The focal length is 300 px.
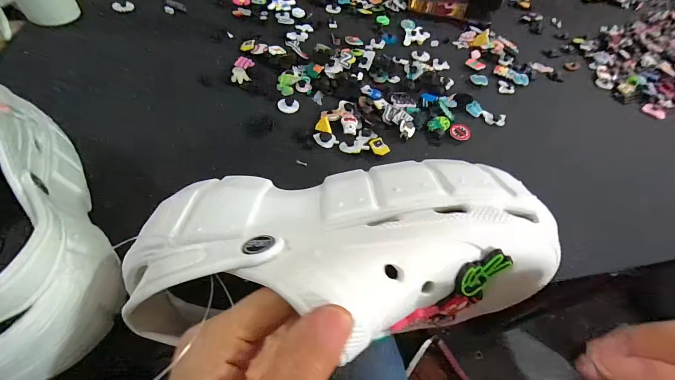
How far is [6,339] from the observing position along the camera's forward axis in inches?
5.87

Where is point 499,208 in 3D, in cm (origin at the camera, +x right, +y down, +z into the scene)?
(8.4, 1.0, 15.6)

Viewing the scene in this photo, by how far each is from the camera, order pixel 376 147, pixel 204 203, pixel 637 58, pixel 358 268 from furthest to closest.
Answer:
1. pixel 637 58
2. pixel 376 147
3. pixel 204 203
4. pixel 358 268

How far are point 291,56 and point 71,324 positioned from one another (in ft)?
1.272

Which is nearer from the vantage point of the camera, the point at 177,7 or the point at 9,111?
the point at 9,111

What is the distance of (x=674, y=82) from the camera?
1.617 feet

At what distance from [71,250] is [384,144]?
28.4 centimetres

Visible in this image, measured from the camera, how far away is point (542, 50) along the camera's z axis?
53.5cm

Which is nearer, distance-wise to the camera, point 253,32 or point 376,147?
point 376,147

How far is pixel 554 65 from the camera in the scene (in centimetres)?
50.8

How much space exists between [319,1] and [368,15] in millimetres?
94

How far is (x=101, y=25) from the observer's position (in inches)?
17.64

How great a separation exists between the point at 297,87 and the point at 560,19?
1.993ft

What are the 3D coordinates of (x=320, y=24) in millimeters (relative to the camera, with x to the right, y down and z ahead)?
(-29, -280, 506)

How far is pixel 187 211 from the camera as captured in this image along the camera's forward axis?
6.75 inches

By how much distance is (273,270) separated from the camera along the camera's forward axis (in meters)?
0.131

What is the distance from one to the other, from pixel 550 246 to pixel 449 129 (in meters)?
0.244

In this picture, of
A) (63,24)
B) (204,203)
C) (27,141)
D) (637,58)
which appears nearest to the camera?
(204,203)

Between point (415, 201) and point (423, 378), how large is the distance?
479 millimetres

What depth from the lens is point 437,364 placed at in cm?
51.7

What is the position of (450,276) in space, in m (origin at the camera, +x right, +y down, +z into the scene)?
(0.053, 0.040, 0.139)

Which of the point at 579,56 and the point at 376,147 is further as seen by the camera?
the point at 579,56

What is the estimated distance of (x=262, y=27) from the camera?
0.478 m
